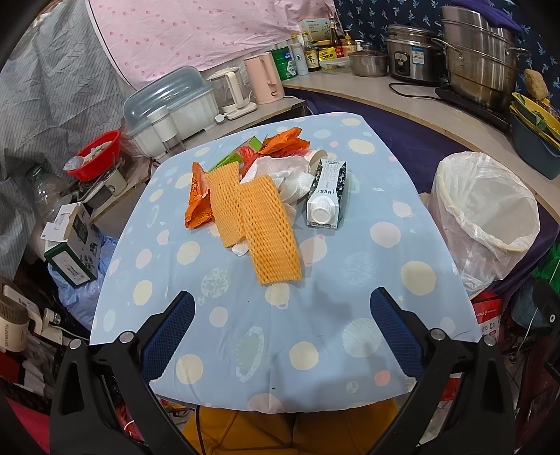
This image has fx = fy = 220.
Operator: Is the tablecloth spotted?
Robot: Yes, it is.
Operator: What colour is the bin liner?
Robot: The bin liner is white.
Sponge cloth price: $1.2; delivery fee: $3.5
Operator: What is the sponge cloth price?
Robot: $1.2
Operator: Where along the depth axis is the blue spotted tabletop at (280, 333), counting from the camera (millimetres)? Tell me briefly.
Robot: 237 mm, roughly.
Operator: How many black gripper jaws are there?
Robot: There are two black gripper jaws.
